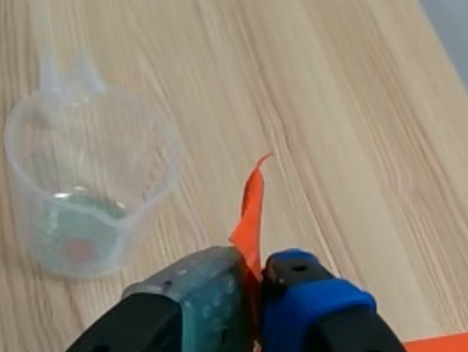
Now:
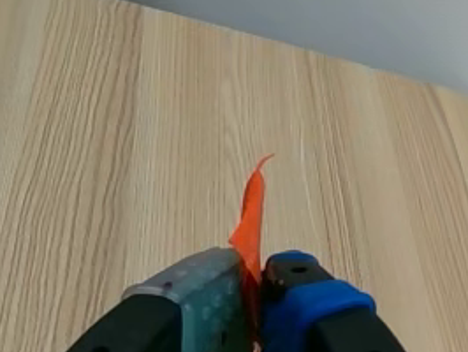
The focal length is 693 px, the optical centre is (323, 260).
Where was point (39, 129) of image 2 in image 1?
out of view
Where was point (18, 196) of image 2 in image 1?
out of view
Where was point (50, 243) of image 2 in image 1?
out of view
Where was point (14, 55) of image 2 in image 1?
out of view
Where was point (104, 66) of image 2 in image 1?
out of view
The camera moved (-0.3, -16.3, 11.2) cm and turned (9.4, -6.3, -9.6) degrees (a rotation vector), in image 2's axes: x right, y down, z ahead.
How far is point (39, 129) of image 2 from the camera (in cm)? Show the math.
In image 1: out of view, so can't triangulate
Depth by eye ~ 52.1 cm
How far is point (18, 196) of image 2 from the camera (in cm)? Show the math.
In image 1: out of view, so can't triangulate
Depth by eye ~ 48.0 cm
